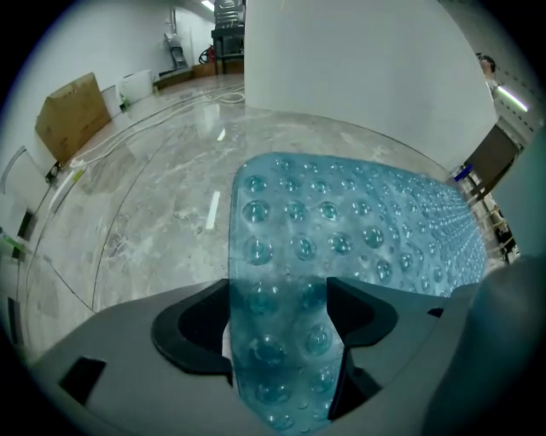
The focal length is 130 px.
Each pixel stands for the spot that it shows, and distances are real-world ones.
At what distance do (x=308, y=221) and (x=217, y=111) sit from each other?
1.364 ft

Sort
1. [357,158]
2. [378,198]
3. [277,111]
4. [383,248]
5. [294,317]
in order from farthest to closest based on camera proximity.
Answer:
[277,111], [357,158], [378,198], [383,248], [294,317]

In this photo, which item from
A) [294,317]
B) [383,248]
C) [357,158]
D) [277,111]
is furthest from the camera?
[277,111]

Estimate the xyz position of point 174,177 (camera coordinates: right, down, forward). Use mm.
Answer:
(-153, -59, 159)

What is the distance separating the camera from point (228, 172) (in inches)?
6.70

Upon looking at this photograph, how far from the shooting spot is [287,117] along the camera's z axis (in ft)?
0.97

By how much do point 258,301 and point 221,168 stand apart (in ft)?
0.58

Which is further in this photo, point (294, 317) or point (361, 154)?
point (361, 154)

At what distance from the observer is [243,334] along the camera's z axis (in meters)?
0.09

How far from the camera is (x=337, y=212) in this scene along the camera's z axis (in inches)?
5.86

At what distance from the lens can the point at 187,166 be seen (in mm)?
172

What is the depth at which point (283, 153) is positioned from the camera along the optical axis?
0.20 metres

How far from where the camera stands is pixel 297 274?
112 millimetres

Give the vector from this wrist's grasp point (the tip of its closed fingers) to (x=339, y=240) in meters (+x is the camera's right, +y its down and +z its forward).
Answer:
(0.060, -0.027, 0.021)

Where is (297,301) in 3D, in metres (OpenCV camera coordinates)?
(0.018, 0.075, 0.101)

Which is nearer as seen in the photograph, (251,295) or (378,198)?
(251,295)

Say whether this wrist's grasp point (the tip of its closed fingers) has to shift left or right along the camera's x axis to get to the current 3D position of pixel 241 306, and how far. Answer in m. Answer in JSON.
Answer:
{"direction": "left", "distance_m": 0.039}

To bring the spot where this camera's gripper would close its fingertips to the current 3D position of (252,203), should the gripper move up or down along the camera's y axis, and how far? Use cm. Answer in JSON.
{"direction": "up", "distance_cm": 6.8}

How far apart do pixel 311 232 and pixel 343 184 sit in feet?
0.32

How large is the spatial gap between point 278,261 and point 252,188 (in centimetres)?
9.1

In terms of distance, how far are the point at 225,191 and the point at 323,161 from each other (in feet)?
0.53

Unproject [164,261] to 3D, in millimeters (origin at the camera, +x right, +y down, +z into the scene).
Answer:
(-116, 47, 104)

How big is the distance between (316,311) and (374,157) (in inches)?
13.34

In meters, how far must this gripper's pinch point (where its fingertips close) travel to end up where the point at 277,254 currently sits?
0.02

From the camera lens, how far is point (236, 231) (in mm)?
127

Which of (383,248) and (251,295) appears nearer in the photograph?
(251,295)

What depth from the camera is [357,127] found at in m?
0.34
